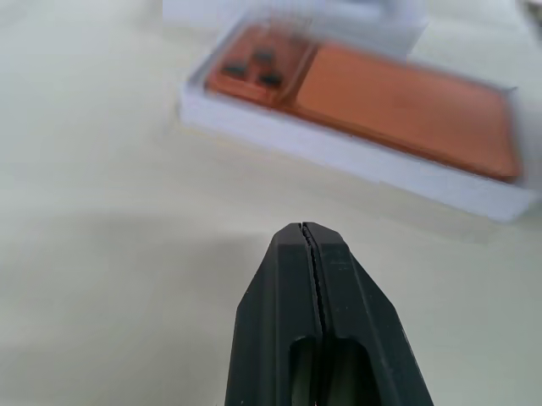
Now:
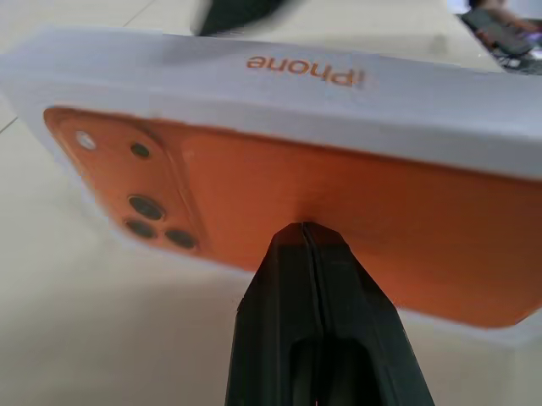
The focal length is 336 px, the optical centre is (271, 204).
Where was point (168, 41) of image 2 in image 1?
out of view
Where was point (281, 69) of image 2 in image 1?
out of view
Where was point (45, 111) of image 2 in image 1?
out of view
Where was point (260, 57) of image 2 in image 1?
out of view
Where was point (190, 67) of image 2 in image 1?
out of view
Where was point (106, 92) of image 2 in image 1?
out of view
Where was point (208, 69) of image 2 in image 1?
out of view
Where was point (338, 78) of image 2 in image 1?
out of view
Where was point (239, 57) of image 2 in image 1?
out of view
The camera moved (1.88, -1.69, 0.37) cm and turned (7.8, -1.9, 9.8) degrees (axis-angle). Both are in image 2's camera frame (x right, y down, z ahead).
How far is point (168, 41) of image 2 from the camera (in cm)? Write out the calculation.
Same point in image 1: out of view, so can't triangulate
Depth by eye ≈ 9.2 cm
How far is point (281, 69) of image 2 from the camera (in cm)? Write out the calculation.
Same point in image 1: out of view, so can't triangulate
Depth by eye ≈ 8.0 cm
